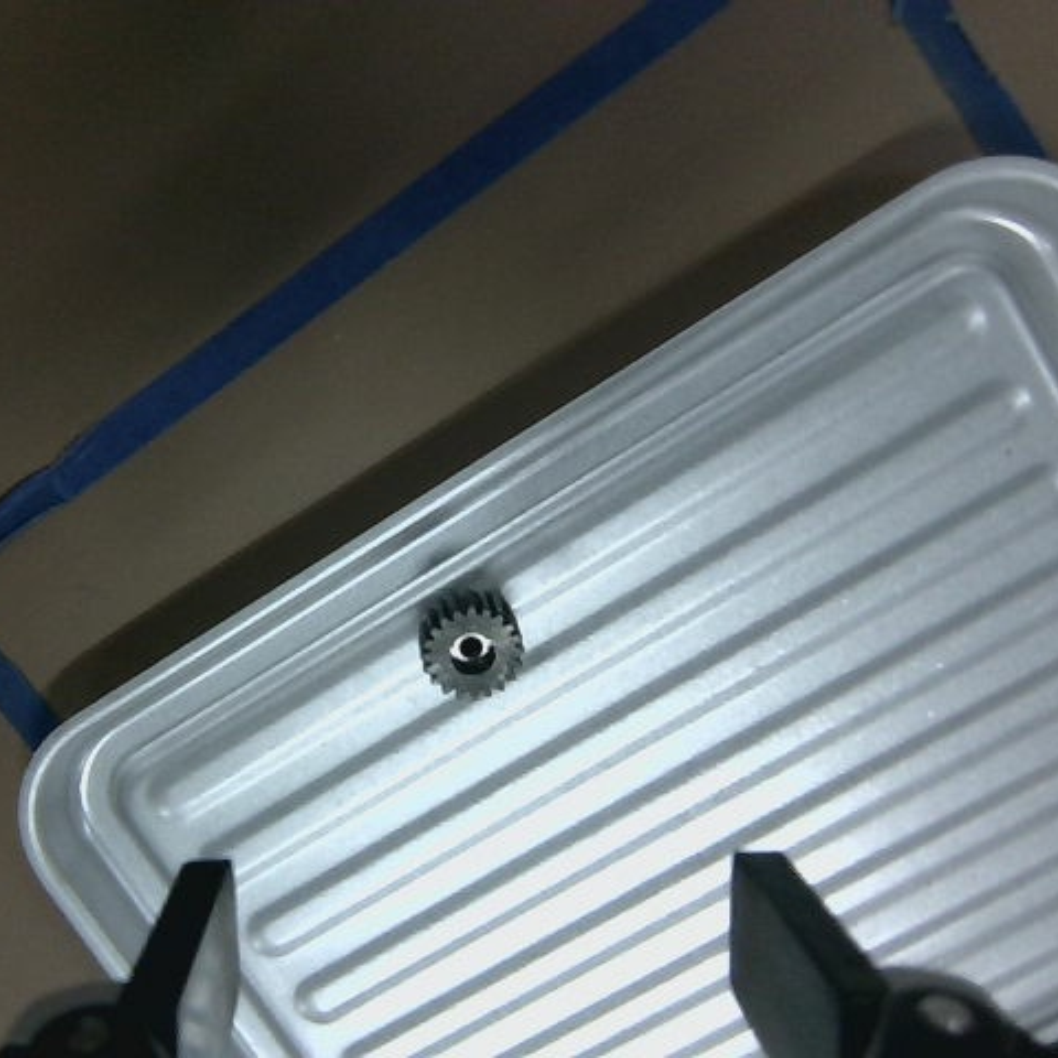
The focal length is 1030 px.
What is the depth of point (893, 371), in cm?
21.0
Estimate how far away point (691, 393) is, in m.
0.213
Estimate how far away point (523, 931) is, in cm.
23.7
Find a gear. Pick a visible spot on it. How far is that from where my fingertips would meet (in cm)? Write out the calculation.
Where the fingertips would meet: pixel (478, 898), depth ≈ 16.0 cm
Gear: pixel (470, 638), depth ≈ 21.6 cm
Ahead = object depth - fingertip depth = 21.6 - 16.0 = 5.6 cm
Right of the fingertips ≈ 0.2 cm
Down from the fingertips ≈ -3.5 cm
Straight-line distance = √(ahead² + right² + down²) = √(5.6² + 0.2² + (-3.5)²) = 6.6 cm
